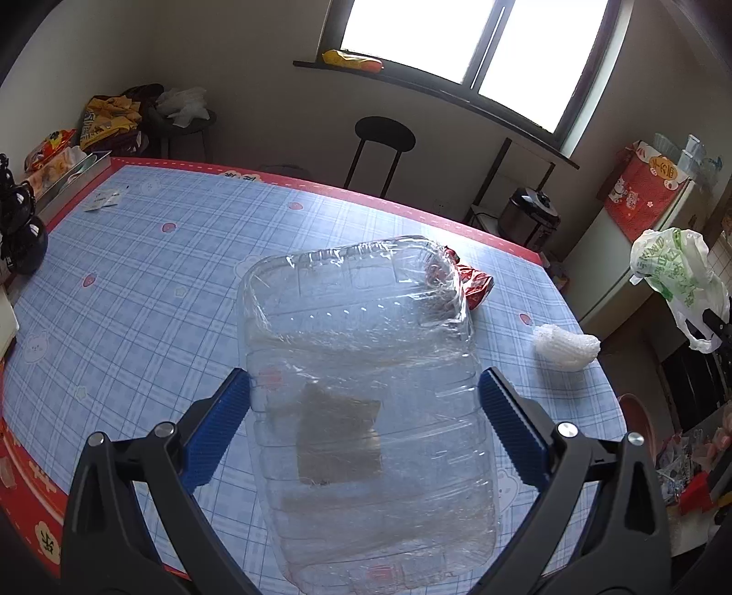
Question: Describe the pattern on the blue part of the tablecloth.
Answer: White plaid lines

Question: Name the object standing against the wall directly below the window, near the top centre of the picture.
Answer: It is a black chair with a rounded backrest.

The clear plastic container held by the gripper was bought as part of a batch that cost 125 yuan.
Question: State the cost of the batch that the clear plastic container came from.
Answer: The batch cost 125 yuan.

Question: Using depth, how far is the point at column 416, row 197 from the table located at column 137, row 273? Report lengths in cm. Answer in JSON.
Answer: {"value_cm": 134.8}

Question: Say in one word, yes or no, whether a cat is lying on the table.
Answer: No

